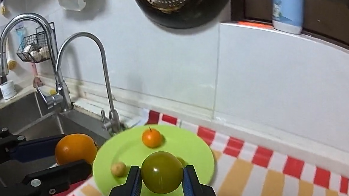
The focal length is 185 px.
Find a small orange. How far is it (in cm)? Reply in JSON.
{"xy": [150, 138], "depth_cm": 36.2}
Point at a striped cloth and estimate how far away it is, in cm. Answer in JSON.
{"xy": [293, 185], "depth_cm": 26.2}
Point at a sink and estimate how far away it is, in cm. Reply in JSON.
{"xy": [45, 122], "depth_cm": 56.1}
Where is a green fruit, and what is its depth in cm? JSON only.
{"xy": [161, 175], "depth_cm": 11.2}
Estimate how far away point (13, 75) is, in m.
0.784
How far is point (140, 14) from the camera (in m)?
0.372
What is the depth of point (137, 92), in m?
0.494
